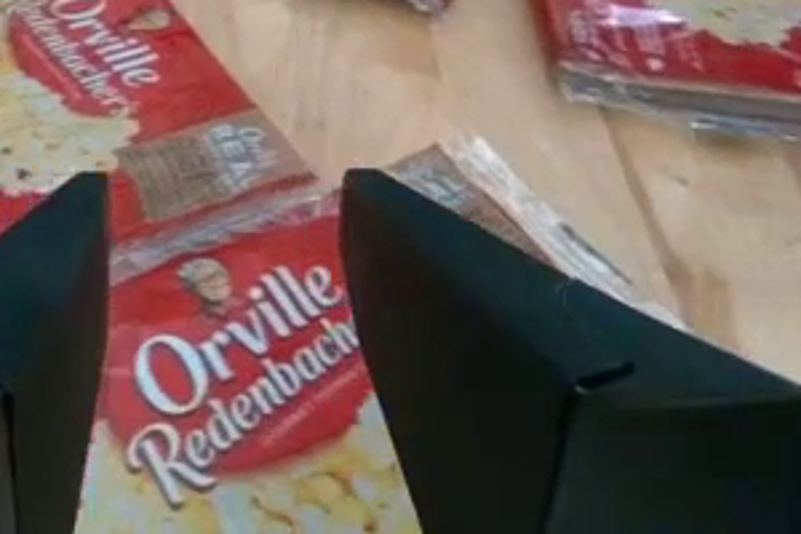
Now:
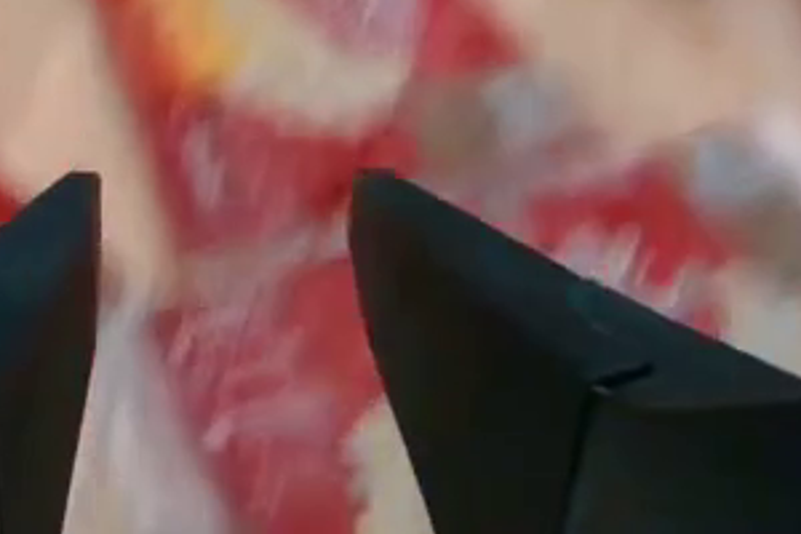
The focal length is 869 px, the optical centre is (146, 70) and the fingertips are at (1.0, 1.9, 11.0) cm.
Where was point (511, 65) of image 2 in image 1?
[238, 111]
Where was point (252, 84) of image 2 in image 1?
out of view
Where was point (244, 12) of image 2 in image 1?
out of view
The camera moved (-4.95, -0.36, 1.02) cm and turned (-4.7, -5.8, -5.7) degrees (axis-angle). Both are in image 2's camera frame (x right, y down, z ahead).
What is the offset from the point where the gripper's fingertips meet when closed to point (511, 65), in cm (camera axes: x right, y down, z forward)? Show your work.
Match in image 1: (238, 111)
Lens distortion: small
Corrected for the turn = (238, 111) rotated by (4.7, 5.8, 5.7) degrees = (327, 53)
Disparity in x = 327 - 511 = -184 px
Pixels from centre = 327 - 146 = 181 px
Depth = (focal length × move right - pixels from centre × move ahead) / disparity = (869 × (-4.95) - 181 × 1.02) / (-184) = (-4301.55 - 184.62) / (-184) = -4486.17 / (-184) = 24.4 cm
Right of the camera = (x - centre x) × depth / focal length = (511 - 146) × 24.4 / 869 = 10.2 cm
Down from the camera = (y - centre y) × depth / focal length = (65 - 70) × 24.4 / 869 = -0.1 cm
From the fingertips = (right, down, depth) - fingertips = (10.2, -0.1, 24.4) - (1.0, 1.9, 11.0) = (9.2, -2.0, 13.4) cm
If I closed now, would that point be between the fingertips? no
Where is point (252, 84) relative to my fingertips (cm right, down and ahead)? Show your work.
Match in image 1: out of view, so can't triangulate
Depth ≈ 23.1 cm
Right of the camera = (x - centre x) × depth / focal length = (252 - 146) × 23.1 / 869 = 2.8 cm
Down from the camera = (y - centre y) × depth / focal length = (84 - 70) × 23.1 / 869 = 0.4 cm
From the fingertips = (right, down, depth) - fingertips = (2.8, 0.4, 23.1) - (1.0, 1.9, 11.0) = (1.8, -1.5, 12.1) cm
If I closed now, would that point be between the fingertips? no
